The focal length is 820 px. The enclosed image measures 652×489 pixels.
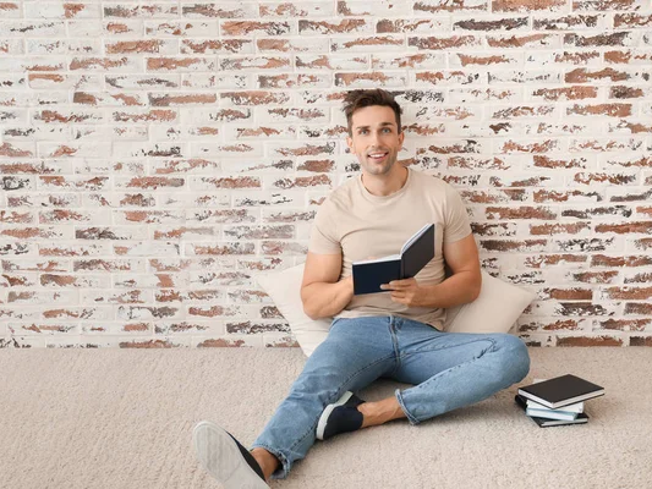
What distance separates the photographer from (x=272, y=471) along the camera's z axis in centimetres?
241

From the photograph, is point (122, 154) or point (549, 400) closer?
point (549, 400)

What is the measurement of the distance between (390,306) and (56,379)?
1347 millimetres

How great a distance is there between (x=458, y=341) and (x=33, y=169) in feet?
6.22

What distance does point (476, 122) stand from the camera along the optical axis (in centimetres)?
338

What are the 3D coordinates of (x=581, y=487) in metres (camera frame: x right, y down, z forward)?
(0.73, 0.69, 2.35)

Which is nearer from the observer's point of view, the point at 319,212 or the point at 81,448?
the point at 81,448

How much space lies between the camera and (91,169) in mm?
3440

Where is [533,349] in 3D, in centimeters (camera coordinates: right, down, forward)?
(90, 45, 356)

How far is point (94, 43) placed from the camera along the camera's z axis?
131 inches

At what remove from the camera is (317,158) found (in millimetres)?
3418

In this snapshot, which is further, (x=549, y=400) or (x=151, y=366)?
(x=151, y=366)

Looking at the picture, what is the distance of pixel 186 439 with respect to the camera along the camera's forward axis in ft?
8.84

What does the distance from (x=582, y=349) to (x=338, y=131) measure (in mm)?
1404

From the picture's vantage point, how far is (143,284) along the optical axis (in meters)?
3.54

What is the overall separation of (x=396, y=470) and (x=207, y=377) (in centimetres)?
105

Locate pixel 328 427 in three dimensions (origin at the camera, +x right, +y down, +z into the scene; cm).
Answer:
(1, 58, 262)

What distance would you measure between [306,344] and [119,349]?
0.86 meters

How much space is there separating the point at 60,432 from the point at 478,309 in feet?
5.45

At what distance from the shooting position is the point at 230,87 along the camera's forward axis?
3.37 metres

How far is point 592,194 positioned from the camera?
3433 millimetres
